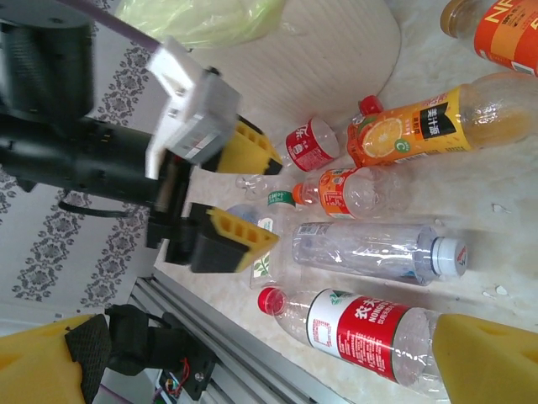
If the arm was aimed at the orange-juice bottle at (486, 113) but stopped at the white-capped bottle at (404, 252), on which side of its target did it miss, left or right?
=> left
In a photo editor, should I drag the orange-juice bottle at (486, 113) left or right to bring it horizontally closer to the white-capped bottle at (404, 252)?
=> left
